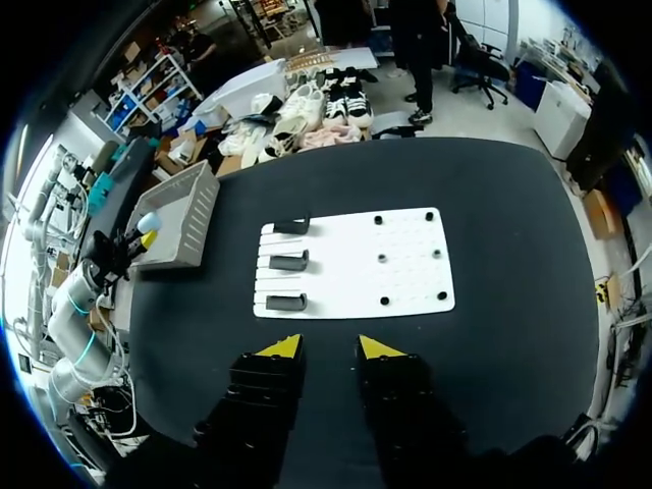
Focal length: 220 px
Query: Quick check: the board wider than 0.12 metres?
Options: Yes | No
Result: Yes
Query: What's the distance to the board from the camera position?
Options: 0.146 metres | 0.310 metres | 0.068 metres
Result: 0.310 metres
